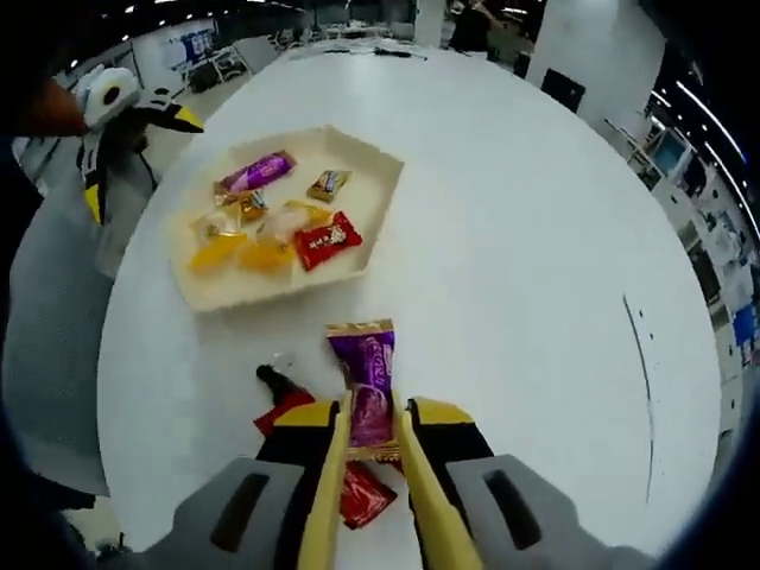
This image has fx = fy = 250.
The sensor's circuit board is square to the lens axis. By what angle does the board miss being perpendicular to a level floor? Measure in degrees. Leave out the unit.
61
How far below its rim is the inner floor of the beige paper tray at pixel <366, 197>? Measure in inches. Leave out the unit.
1.0
